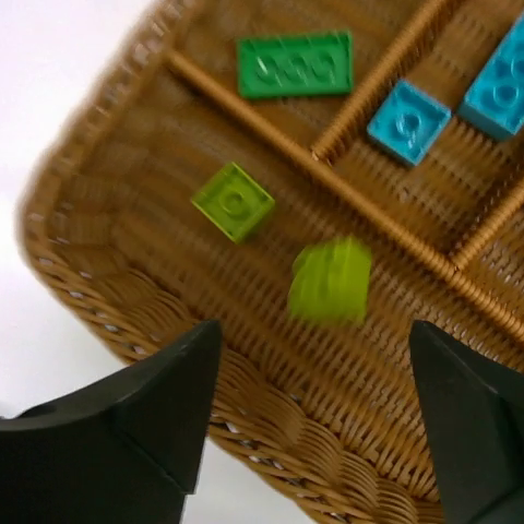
In this picture, the green lego at (233,201) is positioned, with respect to the wicker tray at (316,408), to the left.
Vertical direction in the photo, the wicker tray at (316,408) to the green lego at (233,201): up.
